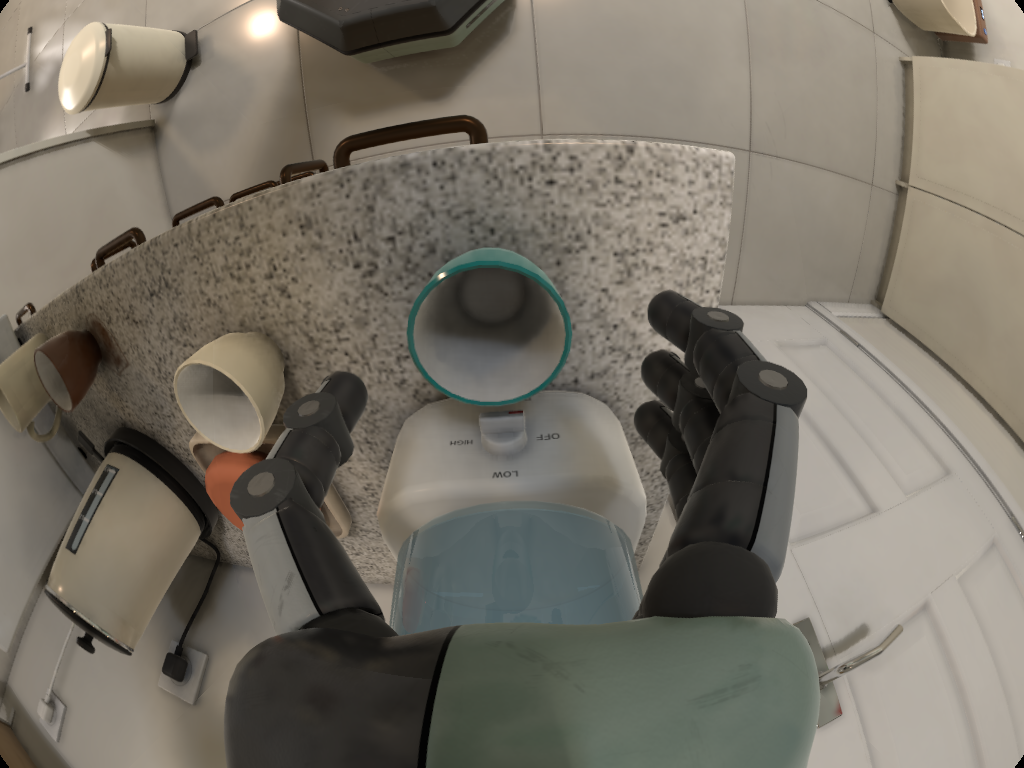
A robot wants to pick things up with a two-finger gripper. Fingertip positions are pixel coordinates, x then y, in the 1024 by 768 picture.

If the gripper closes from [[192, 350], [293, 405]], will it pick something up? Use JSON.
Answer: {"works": true}

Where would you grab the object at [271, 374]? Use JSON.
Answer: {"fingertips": [[194, 335], [286, 426]]}

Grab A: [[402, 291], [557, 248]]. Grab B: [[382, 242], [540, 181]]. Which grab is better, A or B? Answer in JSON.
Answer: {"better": "A", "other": "slips"}

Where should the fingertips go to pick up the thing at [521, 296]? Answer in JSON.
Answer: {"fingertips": [[413, 289], [569, 297]]}

